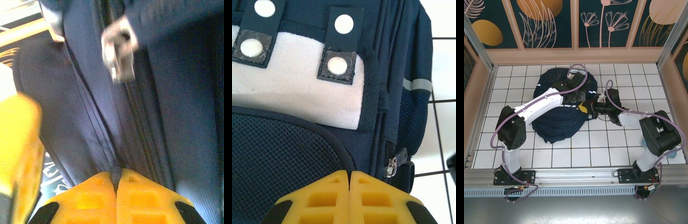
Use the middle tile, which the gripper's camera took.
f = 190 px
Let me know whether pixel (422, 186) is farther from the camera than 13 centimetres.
Yes.
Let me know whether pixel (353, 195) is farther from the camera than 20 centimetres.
No.
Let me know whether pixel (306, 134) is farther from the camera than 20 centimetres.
No.
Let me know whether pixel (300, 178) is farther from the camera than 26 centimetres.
No.
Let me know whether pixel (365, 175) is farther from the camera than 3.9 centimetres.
Yes.
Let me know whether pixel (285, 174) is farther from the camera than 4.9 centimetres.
Yes.
